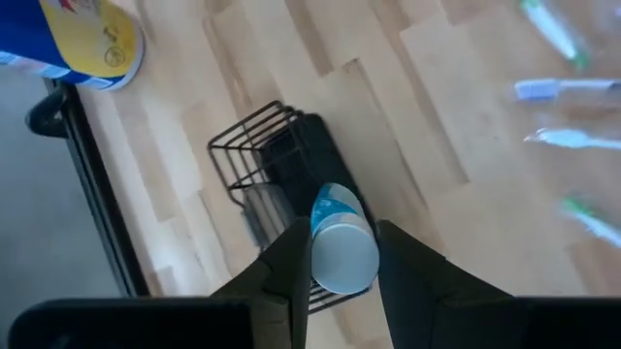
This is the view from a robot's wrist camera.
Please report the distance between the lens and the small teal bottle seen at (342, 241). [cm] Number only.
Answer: 9.1
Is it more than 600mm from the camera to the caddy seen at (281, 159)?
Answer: No.
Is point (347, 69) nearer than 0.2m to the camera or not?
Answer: No.
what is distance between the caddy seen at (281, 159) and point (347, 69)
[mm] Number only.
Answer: 108
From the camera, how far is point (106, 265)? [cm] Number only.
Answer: 40.1
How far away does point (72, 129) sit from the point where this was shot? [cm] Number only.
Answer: 40.5
